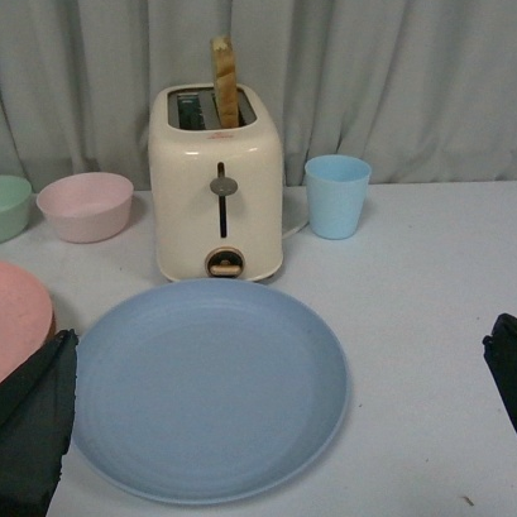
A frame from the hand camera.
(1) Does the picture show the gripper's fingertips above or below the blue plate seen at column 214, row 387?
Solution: Above.
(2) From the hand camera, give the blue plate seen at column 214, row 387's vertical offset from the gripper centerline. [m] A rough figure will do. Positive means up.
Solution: -0.26
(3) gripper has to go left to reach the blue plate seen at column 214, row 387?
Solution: Yes.
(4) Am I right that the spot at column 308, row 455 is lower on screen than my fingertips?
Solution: Yes.
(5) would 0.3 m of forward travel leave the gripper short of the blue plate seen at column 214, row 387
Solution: No.
